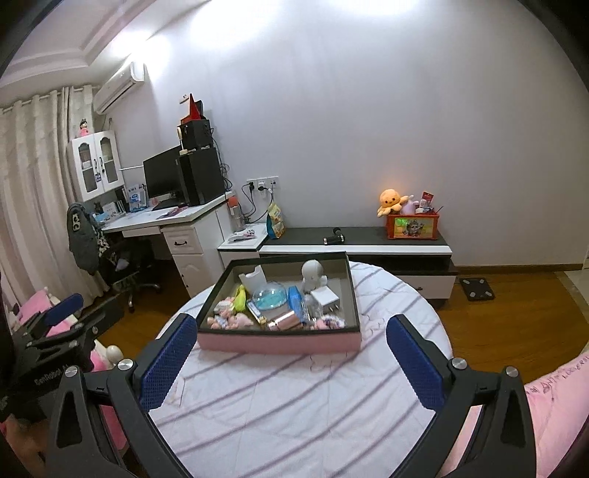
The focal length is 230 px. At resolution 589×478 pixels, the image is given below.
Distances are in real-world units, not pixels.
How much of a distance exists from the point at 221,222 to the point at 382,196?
1056 mm

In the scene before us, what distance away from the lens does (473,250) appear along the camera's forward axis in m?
1.303

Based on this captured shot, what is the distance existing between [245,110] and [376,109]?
2.858 ft

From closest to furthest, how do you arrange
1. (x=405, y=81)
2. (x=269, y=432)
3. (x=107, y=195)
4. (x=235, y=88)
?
(x=269, y=432) < (x=405, y=81) < (x=235, y=88) < (x=107, y=195)

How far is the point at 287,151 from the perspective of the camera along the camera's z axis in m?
1.410

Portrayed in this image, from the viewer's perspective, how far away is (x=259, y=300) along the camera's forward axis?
458mm

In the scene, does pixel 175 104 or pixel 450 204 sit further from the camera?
pixel 175 104

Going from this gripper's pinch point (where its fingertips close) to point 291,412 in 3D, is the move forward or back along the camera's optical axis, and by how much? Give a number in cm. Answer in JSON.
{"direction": "forward", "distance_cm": 11.6}

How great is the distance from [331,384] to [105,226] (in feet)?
7.693

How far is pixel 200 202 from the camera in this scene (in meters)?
1.391

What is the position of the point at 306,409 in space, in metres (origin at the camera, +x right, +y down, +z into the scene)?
(0.022, 0.208, 0.248)

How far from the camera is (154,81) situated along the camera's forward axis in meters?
1.335

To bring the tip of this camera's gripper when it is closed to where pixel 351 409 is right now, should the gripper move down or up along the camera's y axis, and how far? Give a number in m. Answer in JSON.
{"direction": "down", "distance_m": 0.167}

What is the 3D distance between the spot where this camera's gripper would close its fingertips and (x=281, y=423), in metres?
0.211

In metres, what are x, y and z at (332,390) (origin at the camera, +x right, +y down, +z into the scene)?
(0.059, 0.191, 0.268)

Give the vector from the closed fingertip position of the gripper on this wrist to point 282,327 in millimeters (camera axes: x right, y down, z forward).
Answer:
(-14, 81, 215)

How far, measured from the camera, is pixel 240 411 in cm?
25.2

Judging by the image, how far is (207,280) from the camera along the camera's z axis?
4.698ft

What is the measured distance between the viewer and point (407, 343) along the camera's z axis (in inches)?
3.28

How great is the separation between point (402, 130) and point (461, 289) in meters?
1.157

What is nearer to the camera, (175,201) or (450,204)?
(450,204)

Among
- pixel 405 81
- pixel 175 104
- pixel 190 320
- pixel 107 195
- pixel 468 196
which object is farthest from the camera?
pixel 107 195

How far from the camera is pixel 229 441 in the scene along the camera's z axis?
0.683 ft

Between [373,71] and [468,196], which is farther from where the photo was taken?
[468,196]

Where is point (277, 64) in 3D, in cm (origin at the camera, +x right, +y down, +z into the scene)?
(-8.6, -124.3, 112.5)

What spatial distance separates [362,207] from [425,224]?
1.456 feet

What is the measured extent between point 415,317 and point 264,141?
4.684 ft
